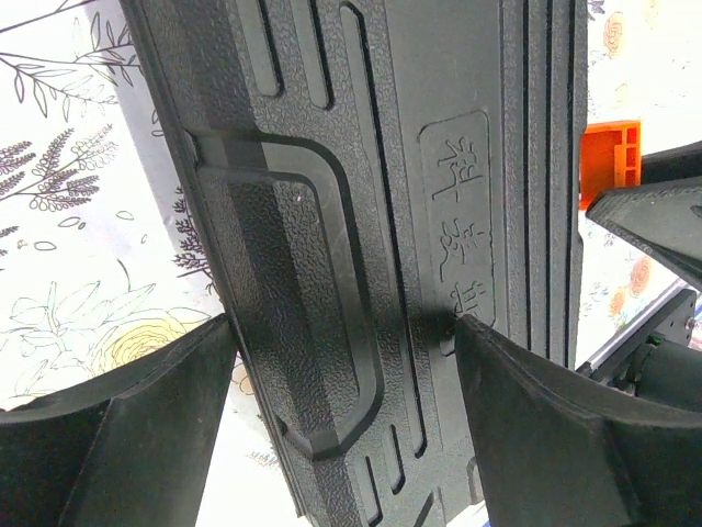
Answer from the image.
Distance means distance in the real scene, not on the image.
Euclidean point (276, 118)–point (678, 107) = 372 millimeters
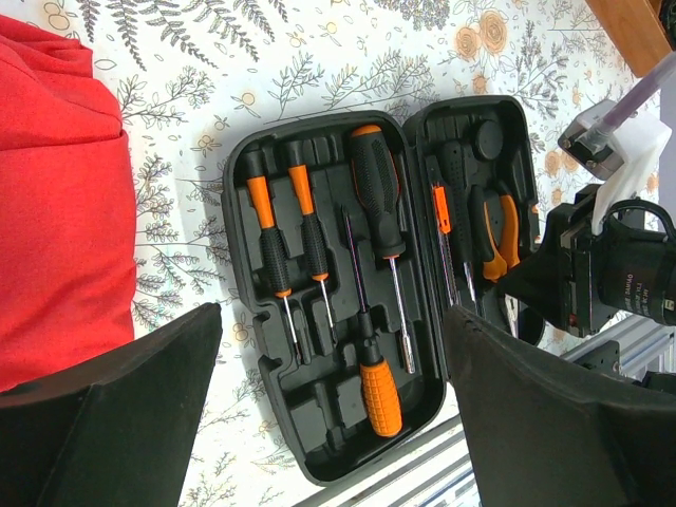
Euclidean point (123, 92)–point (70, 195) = 74 millimeters
